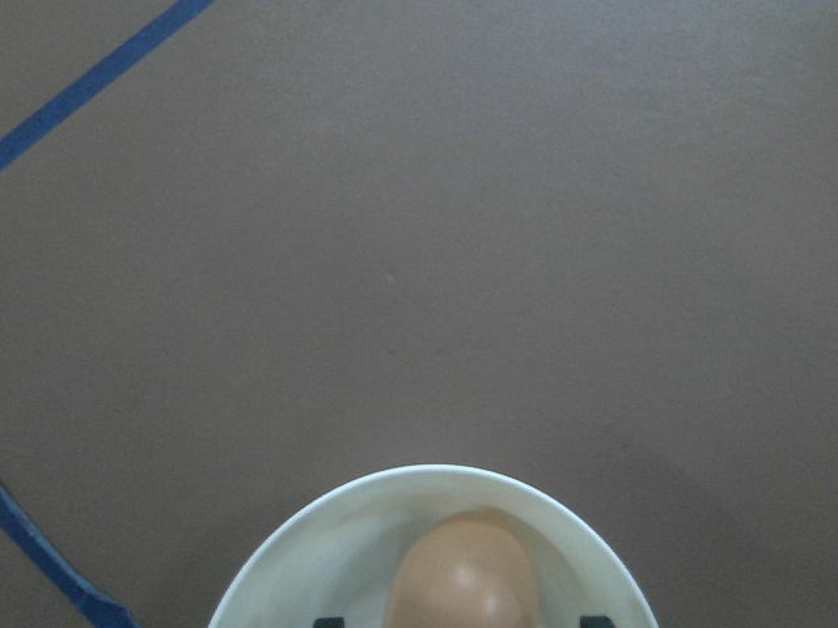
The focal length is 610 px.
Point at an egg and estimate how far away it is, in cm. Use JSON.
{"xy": [466, 576], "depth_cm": 16.1}
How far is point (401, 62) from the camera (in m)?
0.25
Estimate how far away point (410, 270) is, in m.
0.23
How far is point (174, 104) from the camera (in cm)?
23.4
